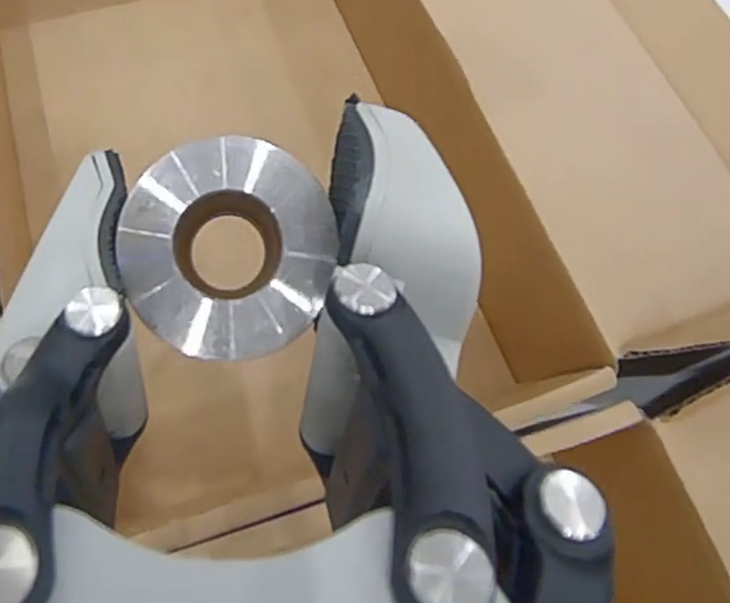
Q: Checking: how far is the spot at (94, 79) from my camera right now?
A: ~29.9 centimetres
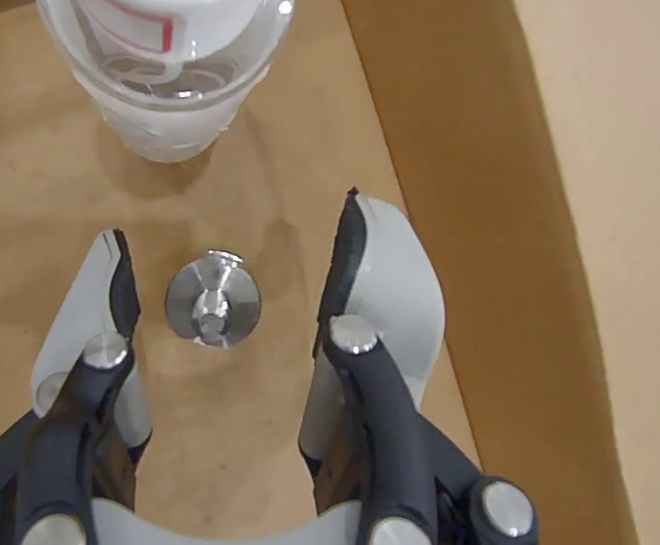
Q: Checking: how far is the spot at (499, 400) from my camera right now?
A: ~18.1 centimetres
